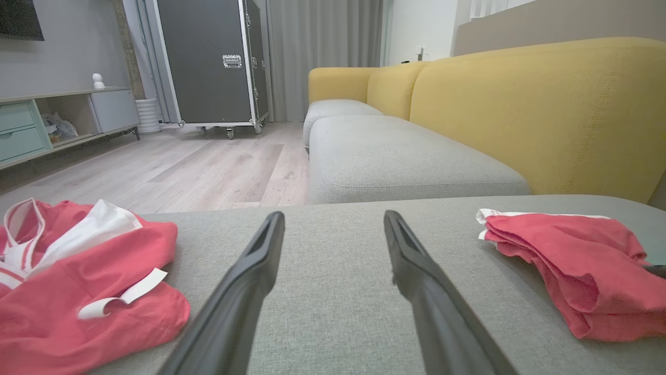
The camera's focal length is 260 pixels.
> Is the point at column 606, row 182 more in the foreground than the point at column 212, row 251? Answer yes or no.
No.
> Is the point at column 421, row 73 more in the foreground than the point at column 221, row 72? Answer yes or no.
Yes.
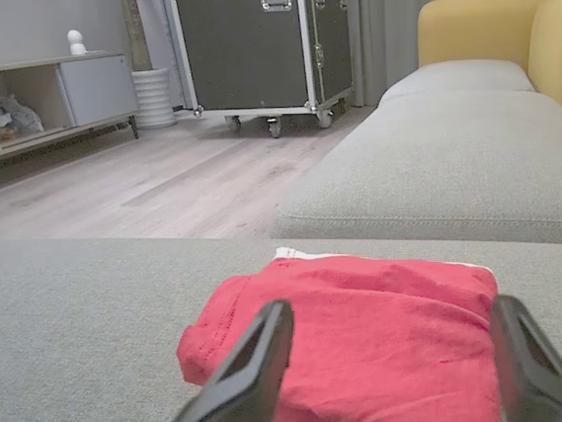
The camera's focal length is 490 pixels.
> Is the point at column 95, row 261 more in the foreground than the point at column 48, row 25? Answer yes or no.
Yes.
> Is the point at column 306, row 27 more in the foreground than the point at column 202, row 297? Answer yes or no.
No.
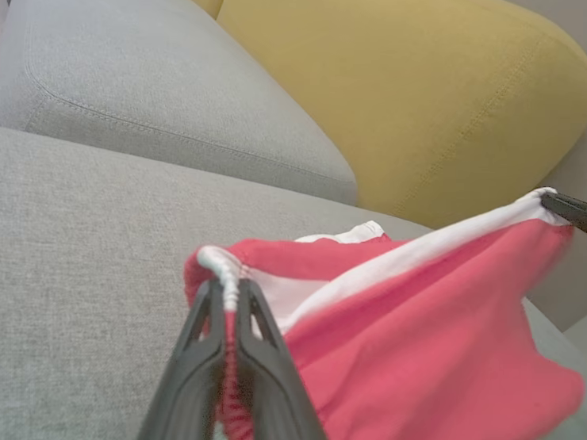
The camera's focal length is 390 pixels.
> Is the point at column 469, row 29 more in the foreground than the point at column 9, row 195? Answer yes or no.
No.
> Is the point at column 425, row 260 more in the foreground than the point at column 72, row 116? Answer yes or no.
Yes.
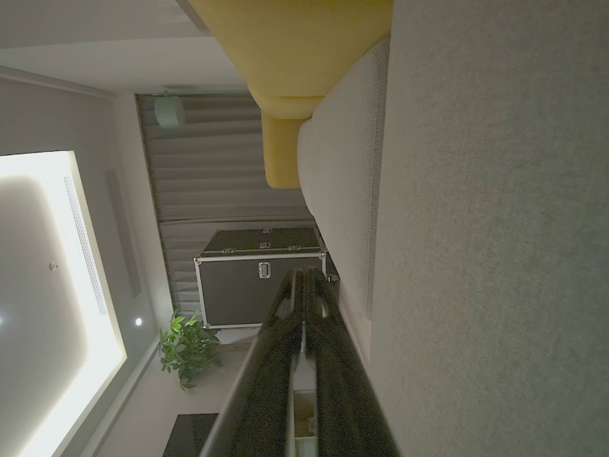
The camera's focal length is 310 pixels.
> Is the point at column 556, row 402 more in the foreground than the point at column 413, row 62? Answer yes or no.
Yes.
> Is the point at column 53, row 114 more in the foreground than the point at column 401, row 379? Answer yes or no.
No.
